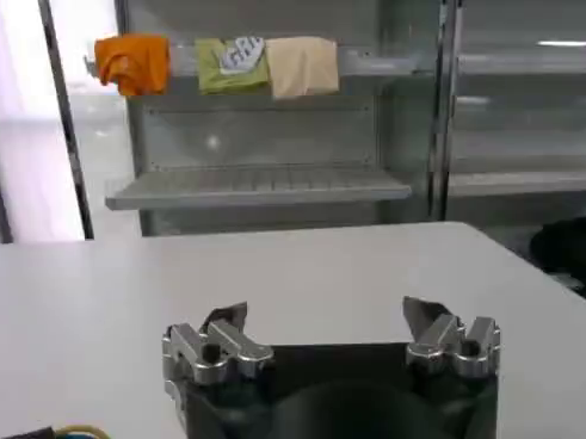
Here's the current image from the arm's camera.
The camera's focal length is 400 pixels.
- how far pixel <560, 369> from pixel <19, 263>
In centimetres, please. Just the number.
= 64.5
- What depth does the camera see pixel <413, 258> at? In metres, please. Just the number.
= 0.531
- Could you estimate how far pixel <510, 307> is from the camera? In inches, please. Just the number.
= 15.7
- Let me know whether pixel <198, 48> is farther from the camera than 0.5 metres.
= Yep
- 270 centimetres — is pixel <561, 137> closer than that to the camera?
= Yep
